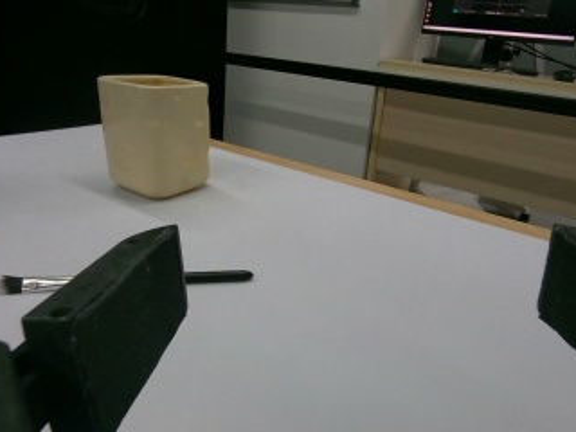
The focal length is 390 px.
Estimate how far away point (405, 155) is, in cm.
153.7
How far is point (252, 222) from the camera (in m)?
0.36
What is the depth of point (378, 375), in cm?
20.6
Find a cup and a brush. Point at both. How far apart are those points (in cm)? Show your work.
Cup: at (153, 105), depth ≈ 34.5 cm
Brush: at (13, 283), depth ≈ 23.9 cm
Offset across the image ≈ 14.5 cm
Depth offset = 34.5 − 23.9 = 10.6 cm
Straight-line distance = √(offset across the image² + depth offset²) = √(14.5² + 10.6²) = 18.0 cm
